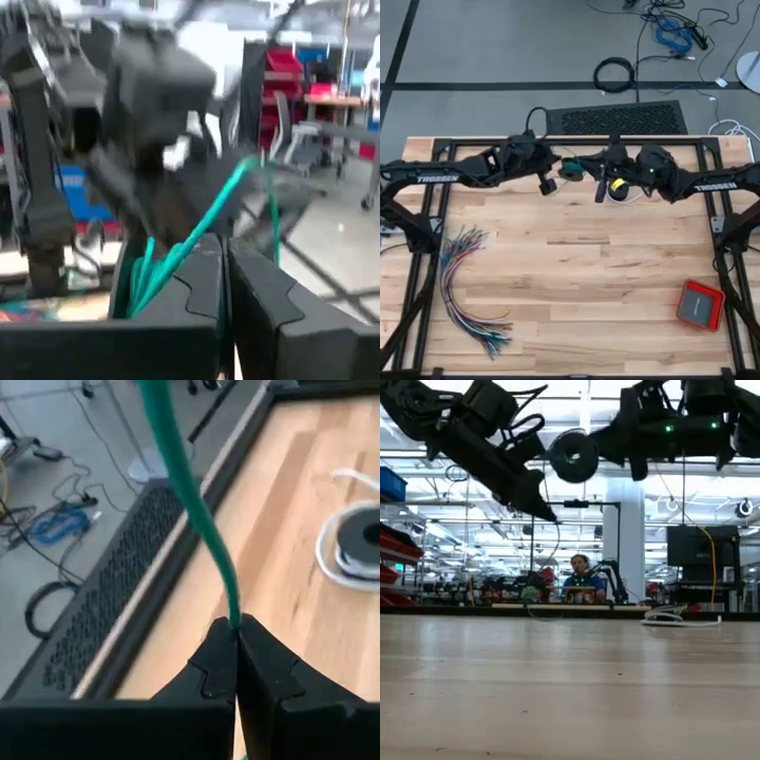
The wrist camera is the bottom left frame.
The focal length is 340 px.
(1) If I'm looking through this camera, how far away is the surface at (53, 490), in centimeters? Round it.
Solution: 217 centimeters
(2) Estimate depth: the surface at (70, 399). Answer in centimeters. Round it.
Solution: 312 centimeters
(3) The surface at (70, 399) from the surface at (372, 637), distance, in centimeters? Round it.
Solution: 349 centimeters
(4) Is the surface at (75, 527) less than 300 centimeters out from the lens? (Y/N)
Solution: Y
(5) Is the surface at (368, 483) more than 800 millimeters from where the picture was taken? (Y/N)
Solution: N
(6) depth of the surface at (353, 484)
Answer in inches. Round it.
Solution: 14 inches
